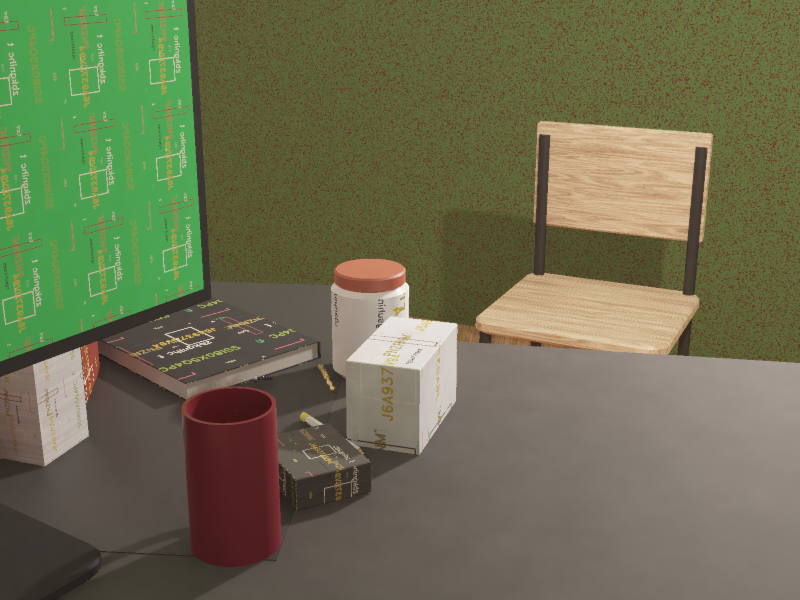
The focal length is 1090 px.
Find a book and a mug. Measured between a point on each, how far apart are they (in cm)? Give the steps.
Book: pixel (207, 348), depth ≈ 114.9 cm
Mug: pixel (232, 475), depth ≈ 76.8 cm
Gap across the image ≈ 11.1 cm
Depth gap = 114.9 - 76.8 = 38.1 cm
Total distance = sqrt(gap across the image^2 + depth gap^2) = sqrt(11.1^2 + 38.1^2) = 39.7 cm
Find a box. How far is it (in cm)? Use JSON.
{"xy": [320, 467], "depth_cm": 87.7}
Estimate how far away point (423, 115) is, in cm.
362.5
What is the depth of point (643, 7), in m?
3.22
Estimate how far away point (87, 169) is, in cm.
80.5
